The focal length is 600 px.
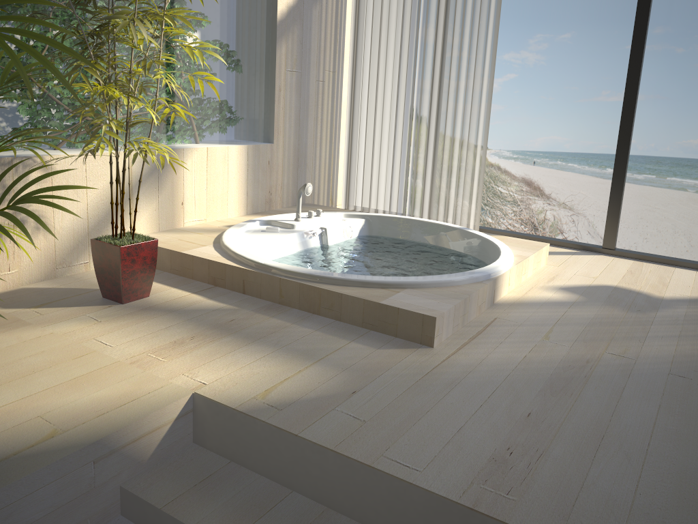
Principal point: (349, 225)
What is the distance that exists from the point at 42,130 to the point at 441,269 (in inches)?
90.2

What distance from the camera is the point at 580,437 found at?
5.70 ft

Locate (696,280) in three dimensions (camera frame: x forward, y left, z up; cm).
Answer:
(348, -200, -32)

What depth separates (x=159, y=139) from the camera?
11.1 feet

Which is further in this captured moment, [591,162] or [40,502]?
[591,162]

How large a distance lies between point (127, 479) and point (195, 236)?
1791 mm

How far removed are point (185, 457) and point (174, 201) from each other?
1922mm

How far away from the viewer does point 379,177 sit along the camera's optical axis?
469 centimetres

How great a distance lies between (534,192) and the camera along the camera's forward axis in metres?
13.8

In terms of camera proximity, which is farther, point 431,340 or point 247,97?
point 247,97

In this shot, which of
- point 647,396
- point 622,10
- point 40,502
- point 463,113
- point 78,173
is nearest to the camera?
point 40,502

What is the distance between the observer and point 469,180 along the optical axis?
4.34m

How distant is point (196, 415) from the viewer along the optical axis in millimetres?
1882

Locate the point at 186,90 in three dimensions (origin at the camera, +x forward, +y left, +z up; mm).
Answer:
(3491, 941, 782)

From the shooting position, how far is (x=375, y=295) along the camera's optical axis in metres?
2.51

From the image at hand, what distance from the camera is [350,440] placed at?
1.66 m

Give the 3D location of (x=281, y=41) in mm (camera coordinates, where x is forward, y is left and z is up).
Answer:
(4057, 451, 1239)

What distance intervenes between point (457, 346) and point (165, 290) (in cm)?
136

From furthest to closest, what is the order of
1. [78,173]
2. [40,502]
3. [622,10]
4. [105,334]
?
[622,10] > [78,173] > [105,334] > [40,502]

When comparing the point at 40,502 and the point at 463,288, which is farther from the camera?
the point at 463,288

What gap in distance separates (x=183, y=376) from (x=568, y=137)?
1292 cm

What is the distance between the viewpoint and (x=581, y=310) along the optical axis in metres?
2.86

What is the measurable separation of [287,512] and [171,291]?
4.70 ft
